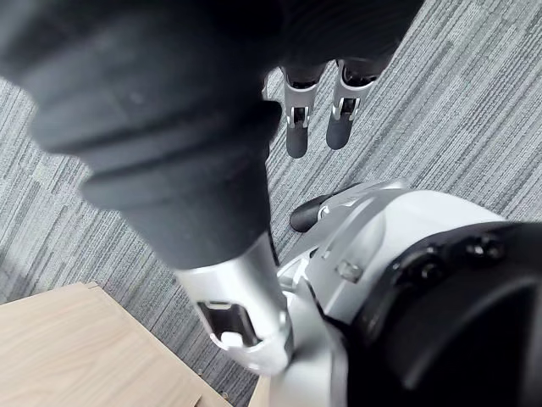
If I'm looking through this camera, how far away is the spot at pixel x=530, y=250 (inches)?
about 2.7 inches
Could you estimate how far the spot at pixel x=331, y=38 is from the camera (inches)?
about 2.6 inches
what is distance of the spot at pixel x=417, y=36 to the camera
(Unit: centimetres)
about 53.4 centimetres
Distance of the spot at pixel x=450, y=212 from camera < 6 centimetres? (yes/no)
no
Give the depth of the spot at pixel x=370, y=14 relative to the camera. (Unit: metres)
about 0.063 metres
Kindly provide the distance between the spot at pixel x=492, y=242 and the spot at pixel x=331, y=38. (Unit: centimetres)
about 6.9 centimetres
